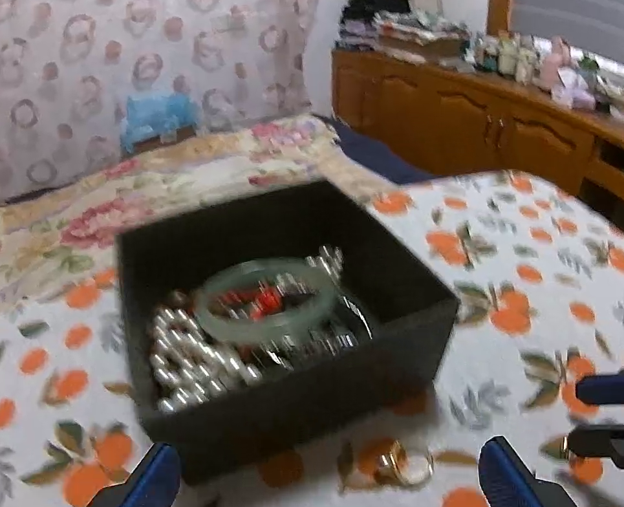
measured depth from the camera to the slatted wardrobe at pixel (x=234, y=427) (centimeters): not visible
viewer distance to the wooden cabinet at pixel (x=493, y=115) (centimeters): 131.5
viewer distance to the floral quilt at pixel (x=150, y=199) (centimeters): 101.3
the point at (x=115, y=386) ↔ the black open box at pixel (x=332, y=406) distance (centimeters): 11.8
